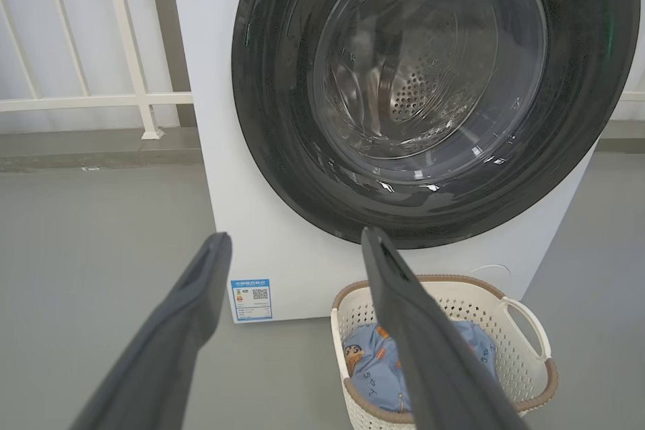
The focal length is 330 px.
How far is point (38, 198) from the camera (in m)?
1.02
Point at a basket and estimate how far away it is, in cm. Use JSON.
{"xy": [470, 299], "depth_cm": 55.2}
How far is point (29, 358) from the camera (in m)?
0.56
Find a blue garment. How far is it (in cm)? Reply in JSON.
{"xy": [371, 354], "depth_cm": 48.9}
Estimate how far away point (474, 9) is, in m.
0.40
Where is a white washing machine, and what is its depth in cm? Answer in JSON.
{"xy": [406, 68], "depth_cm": 45.0}
